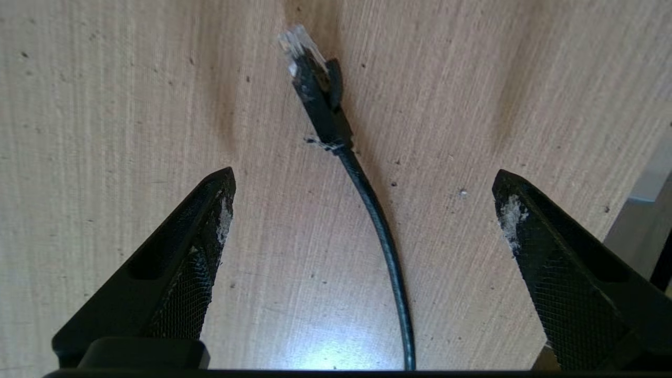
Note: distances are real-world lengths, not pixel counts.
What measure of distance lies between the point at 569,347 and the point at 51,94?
17.5cm

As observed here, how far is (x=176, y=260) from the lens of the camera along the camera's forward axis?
0.246 feet

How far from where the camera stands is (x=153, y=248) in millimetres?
80

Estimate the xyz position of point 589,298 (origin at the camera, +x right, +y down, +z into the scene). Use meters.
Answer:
(0.054, 0.022, 0.072)

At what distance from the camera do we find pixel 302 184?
0.136 m

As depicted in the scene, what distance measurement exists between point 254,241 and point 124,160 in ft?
0.193

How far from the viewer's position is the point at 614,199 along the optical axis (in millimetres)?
140

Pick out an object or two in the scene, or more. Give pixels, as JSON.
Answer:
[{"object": "ethernet cable", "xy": [336, 130]}]

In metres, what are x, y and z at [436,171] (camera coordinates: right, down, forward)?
(0.040, -0.009, 0.135)

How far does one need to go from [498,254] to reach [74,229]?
181mm

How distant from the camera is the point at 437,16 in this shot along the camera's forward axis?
0.372 feet

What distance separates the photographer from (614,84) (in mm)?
123

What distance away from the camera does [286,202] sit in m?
0.139

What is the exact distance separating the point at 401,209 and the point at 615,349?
0.084 metres

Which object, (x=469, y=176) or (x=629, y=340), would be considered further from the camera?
(x=469, y=176)

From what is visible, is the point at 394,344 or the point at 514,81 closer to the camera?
the point at 514,81

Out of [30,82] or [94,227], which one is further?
[94,227]

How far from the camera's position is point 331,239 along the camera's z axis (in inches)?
5.75
